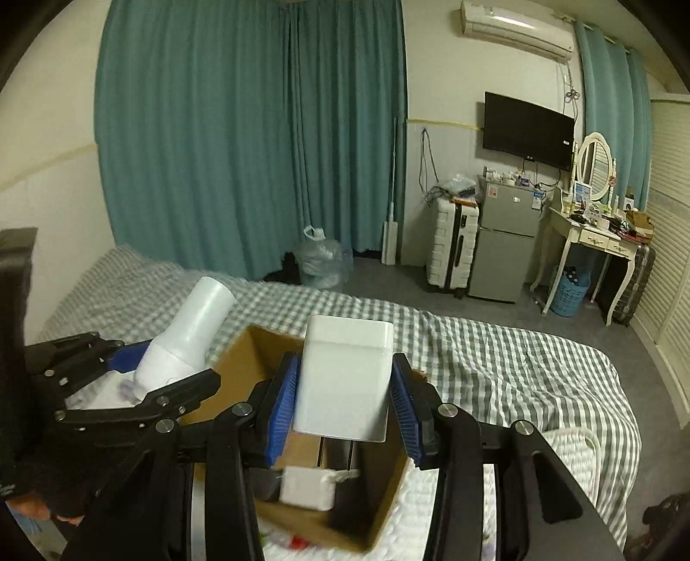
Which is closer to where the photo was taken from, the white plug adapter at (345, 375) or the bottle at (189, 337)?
The white plug adapter, by the look of it.
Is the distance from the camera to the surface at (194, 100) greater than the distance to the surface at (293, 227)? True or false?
false
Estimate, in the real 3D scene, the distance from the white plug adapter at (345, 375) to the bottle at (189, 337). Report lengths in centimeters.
About 10.9 centimetres.
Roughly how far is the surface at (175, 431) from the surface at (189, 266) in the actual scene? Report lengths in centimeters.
~143.5 centimetres
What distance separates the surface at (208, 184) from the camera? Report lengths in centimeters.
It's about 123.4 centimetres away.
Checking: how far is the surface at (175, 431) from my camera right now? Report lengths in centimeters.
Looks like 6.0 centimetres.
